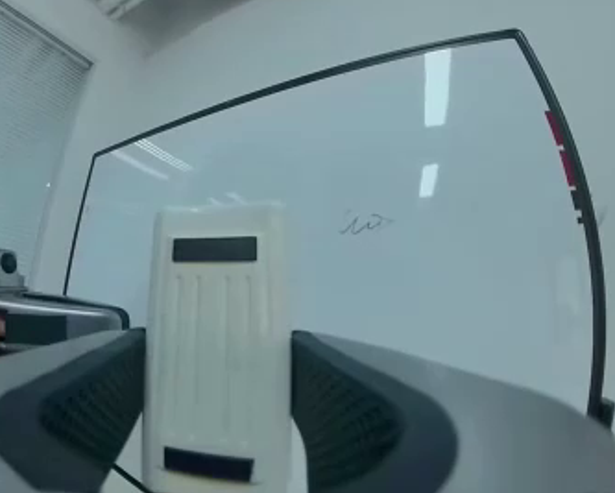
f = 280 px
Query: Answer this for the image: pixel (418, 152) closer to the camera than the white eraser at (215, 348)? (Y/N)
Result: N
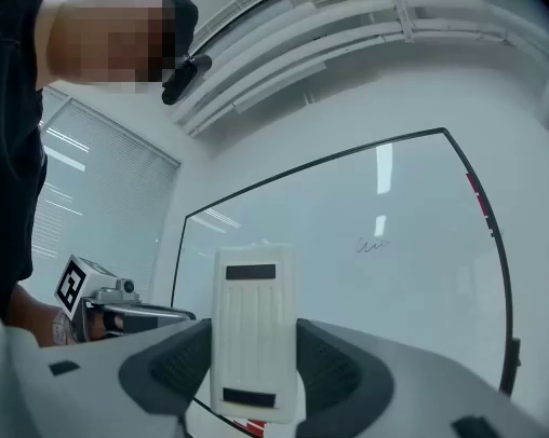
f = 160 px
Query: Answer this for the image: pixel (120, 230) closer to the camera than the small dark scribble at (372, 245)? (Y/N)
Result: N
